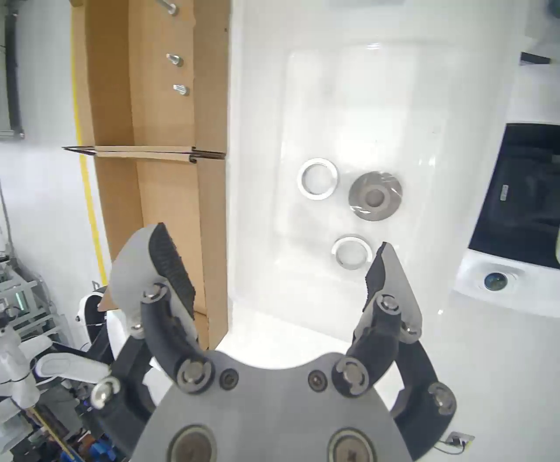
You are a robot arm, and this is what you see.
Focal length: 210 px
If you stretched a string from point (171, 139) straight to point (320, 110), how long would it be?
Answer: 0.241 m
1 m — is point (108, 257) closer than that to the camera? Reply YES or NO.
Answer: NO
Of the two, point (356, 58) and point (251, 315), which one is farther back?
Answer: Point (251, 315)
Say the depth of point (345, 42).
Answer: 0.209 m
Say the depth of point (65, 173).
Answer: 1.706 m
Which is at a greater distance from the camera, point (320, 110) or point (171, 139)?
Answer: Point (171, 139)
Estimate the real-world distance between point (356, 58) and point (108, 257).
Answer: 2.248 m
